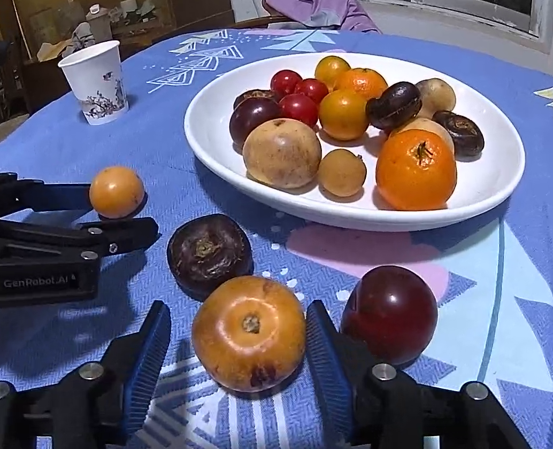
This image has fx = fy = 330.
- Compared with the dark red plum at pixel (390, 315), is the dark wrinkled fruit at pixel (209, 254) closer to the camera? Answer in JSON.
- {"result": false}
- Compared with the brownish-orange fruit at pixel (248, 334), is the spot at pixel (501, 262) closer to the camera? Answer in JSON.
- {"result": false}
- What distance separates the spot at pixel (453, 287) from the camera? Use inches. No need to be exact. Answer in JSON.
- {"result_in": 6}
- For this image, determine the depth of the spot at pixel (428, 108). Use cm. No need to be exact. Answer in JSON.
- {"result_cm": 24}
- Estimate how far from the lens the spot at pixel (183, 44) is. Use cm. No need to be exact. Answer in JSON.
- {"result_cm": 52}
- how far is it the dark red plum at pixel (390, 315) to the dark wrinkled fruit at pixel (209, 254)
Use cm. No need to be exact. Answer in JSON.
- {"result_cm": 9}
